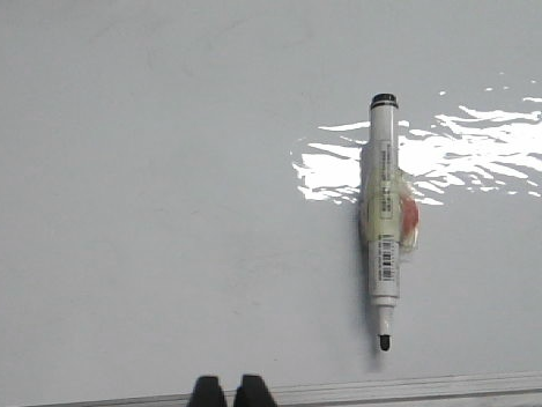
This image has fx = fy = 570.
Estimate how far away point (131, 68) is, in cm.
36.3
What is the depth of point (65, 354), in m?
0.308
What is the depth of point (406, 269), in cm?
30.8
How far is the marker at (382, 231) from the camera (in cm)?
30.4
